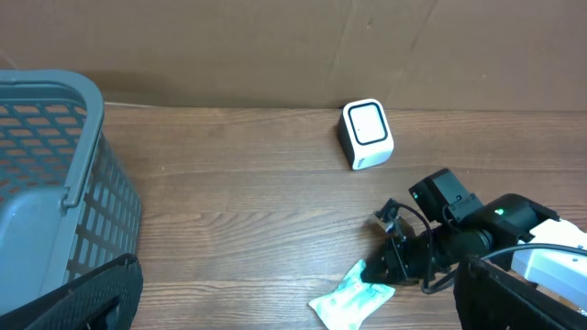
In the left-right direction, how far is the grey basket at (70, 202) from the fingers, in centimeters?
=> Probably 22.2 cm to the left.
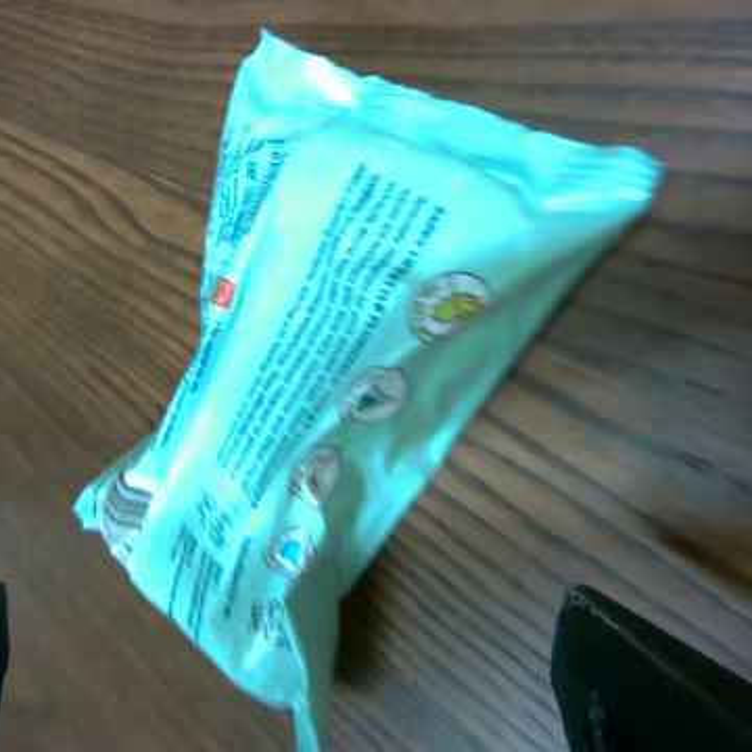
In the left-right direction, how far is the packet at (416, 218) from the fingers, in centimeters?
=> Probably 2.3 cm to the right.
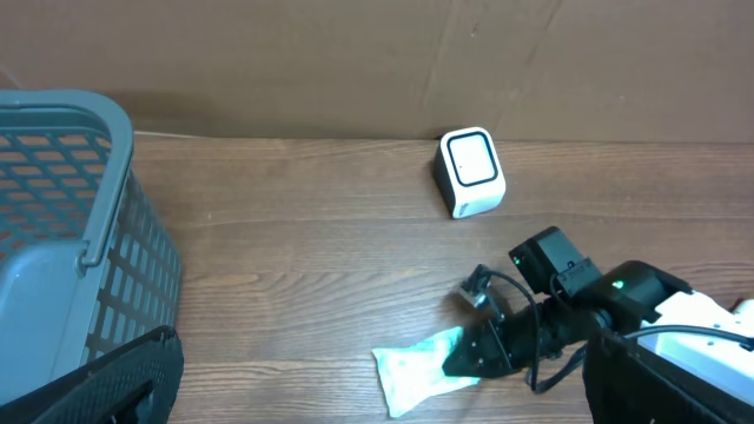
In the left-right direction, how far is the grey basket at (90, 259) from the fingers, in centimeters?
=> Probably 22.2 cm to the left.
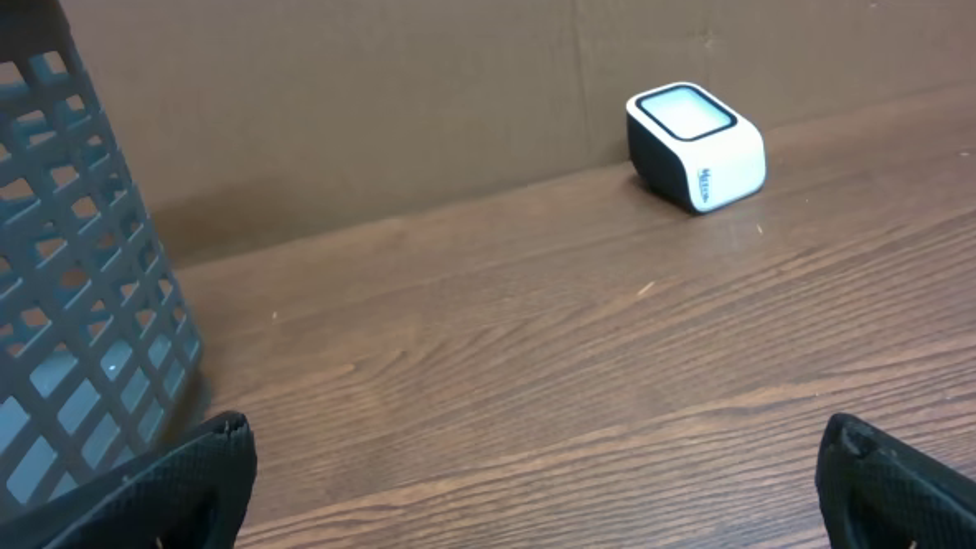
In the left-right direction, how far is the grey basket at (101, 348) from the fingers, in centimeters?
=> Probably 22.5 cm to the left.
